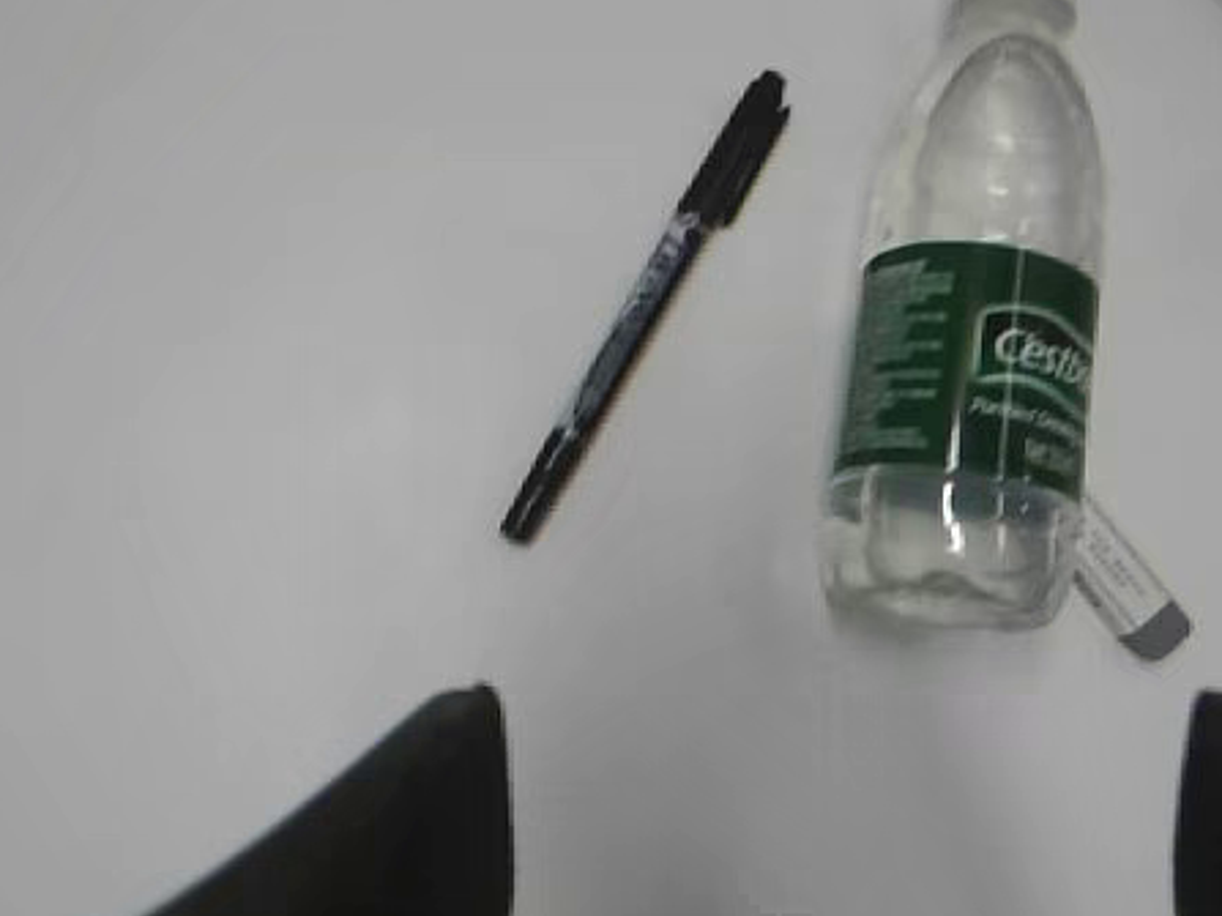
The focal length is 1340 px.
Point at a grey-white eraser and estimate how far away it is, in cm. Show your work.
Position in the image: (1133, 589)
Opposite edges: (1092, 605), (1143, 564)
Apparent span = √((1143 − 1092)² + (605 − 564)²) = 65 px
Physical span ≈ 1.7 cm
Distance from the camera = focal length × physical span ÷ apparent span = 1340 × 1.7 ÷ 65 = 35.0 cm
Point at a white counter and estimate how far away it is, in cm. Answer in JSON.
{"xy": [269, 149], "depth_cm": 34.3}
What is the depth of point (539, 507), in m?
0.33
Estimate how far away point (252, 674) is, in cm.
31.2
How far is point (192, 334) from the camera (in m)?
0.33
